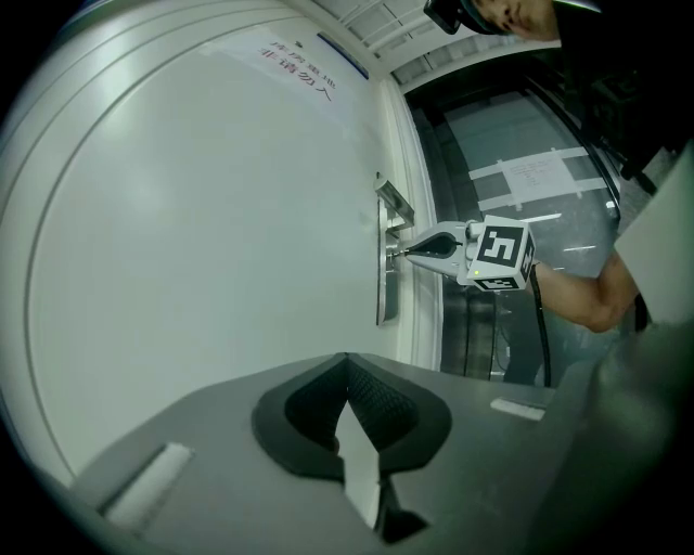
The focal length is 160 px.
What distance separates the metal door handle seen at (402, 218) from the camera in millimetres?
290mm.

